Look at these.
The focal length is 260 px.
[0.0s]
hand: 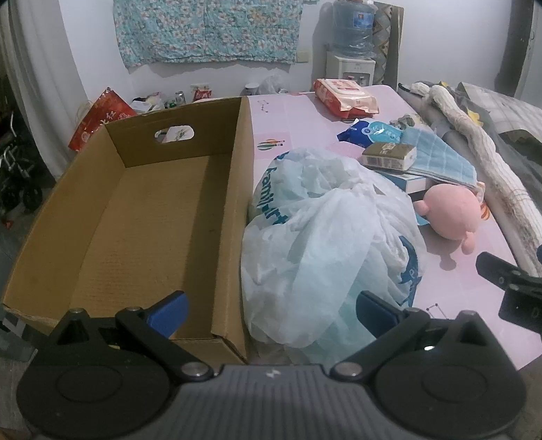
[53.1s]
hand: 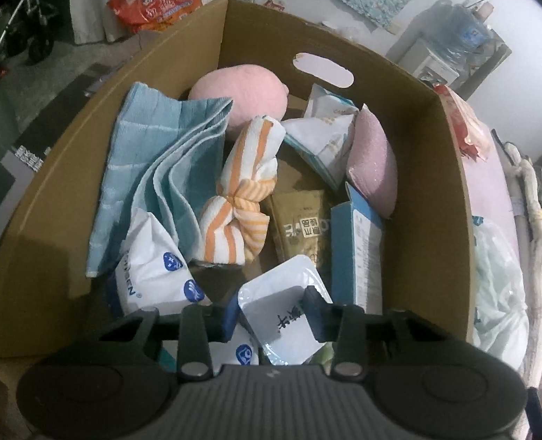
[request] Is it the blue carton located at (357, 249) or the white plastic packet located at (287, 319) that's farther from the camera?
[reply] blue carton
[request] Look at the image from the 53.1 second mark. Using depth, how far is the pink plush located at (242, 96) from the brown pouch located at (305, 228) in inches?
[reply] 5.1
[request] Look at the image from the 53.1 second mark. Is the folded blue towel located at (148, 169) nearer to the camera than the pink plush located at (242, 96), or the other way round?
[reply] folded blue towel
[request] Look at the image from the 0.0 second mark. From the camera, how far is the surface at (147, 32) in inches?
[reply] 48.9
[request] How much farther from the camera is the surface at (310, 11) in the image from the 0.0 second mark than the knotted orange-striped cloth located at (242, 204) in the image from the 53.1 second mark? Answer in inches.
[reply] 44.1
